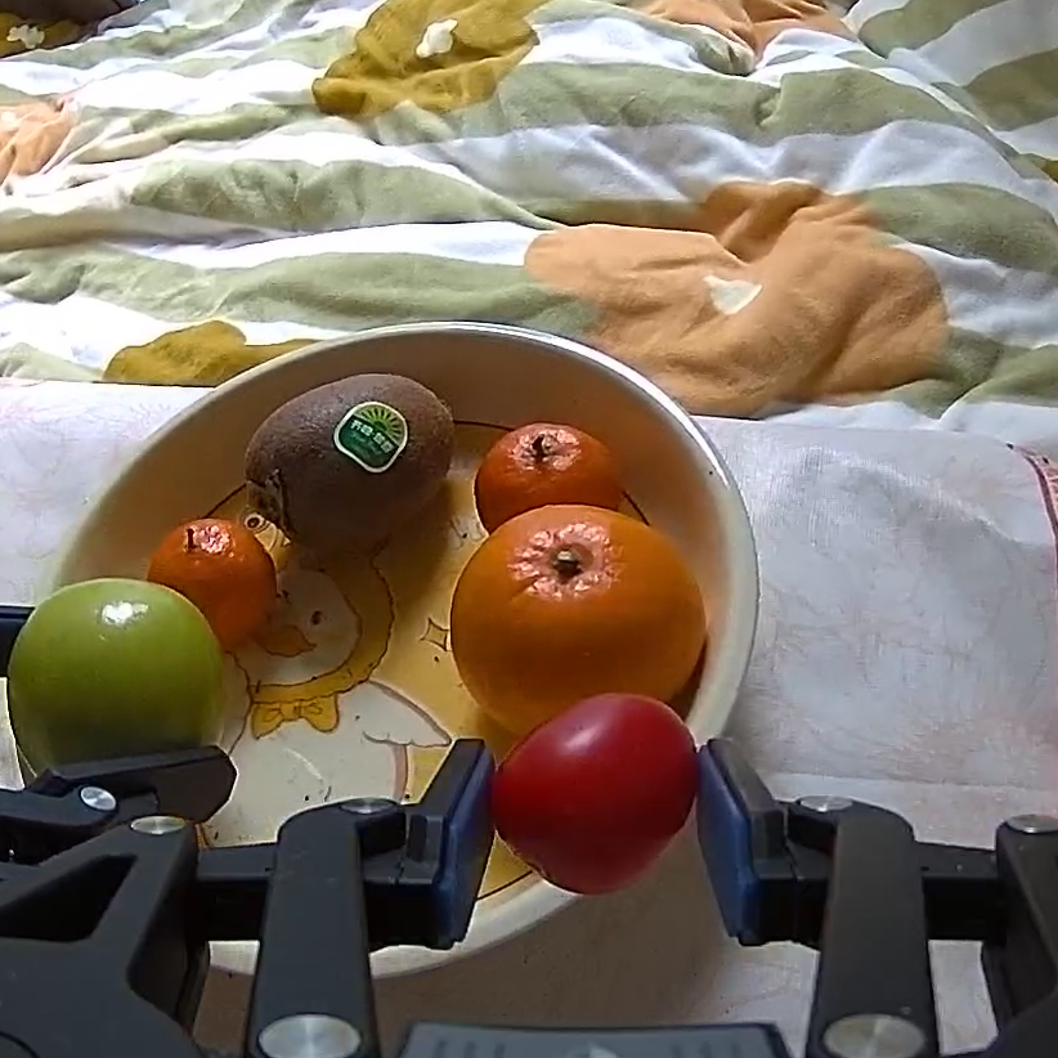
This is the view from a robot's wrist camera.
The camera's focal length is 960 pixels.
Would the gripper need to open less wide for the red tomato @ x=599, y=787 than for the kiwi? Answer: yes
To make the red tomato @ x=599, y=787 bump the green apple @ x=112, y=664 by a sideways shove, should the shove go leftward or rightward, as the camera sees it? Answer: leftward
Which of the kiwi or the red tomato @ x=599, y=787 would throw a shadow covering less area if both stood equally far from a single light? Answer: the red tomato
Sliding the green apple toward the red tomato @ x=599, y=787? Push it right or left, as the camera sees it? Answer: right
Suppose another picture is butted against this photo's left edge. Is the kiwi nearer that shared border than the opposite edge? Answer: yes
Right or left: which direction should I push the kiwi to close its gap with the photo's centre line? Answer: right
